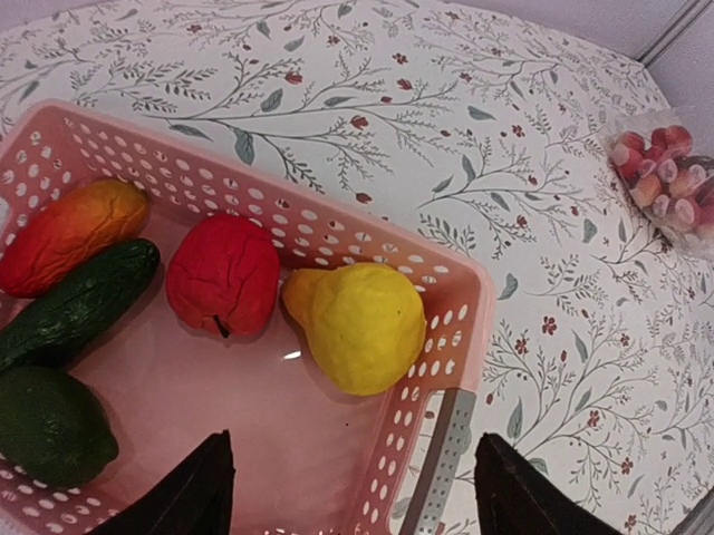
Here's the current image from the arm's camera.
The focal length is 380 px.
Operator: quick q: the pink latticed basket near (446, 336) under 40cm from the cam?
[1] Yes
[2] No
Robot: 1
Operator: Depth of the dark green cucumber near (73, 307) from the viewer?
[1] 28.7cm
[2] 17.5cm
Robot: 2
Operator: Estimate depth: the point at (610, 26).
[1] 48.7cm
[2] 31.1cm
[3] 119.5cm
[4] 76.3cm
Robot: 1
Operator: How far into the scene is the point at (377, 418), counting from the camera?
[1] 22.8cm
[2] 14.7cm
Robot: 1
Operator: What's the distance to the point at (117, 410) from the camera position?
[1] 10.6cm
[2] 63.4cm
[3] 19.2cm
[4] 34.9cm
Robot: 3
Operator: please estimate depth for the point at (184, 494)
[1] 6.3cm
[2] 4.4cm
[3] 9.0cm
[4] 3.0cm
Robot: 1
